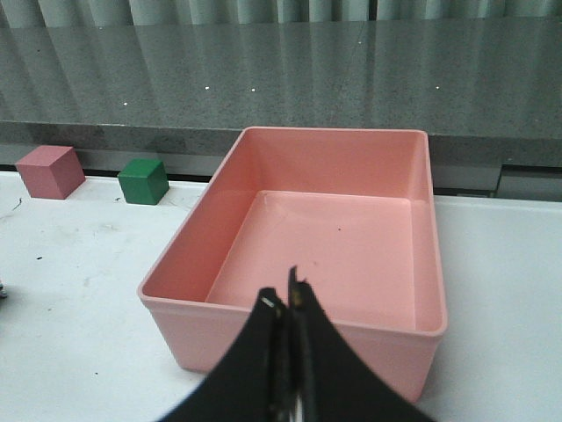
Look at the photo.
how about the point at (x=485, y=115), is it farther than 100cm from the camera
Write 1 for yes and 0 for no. 0
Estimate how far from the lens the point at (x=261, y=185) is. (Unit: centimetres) 63.1cm
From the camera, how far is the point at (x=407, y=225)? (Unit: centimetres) 54.6cm
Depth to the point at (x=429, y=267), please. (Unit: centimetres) 37.6cm
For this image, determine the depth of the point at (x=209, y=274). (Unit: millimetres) 477mm
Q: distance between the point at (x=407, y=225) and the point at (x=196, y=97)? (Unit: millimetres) 402mm
